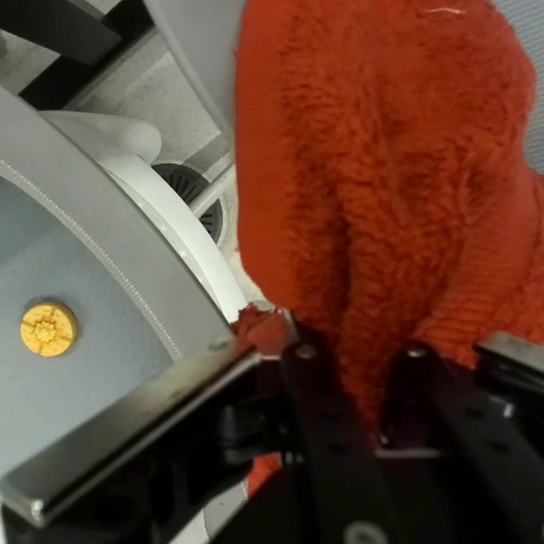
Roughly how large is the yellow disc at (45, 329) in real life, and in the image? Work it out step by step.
Real span ≈ 7.5 cm
Edge pixels: (20, 329), (77, 329)
Apparent span = 77 - 20 = 57 px
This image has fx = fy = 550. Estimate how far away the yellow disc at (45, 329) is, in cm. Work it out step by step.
Distance = focal length * real span / apparent span = 550 * 7.5 / 57 = 72.4 cm
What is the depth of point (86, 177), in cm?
26.3
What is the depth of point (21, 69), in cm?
106.1
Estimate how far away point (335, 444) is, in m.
0.09
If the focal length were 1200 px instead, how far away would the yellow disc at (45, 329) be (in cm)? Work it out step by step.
Distance = focal length * real span / apparent span = 1200 * 7.5 / 57 = 157.9 cm
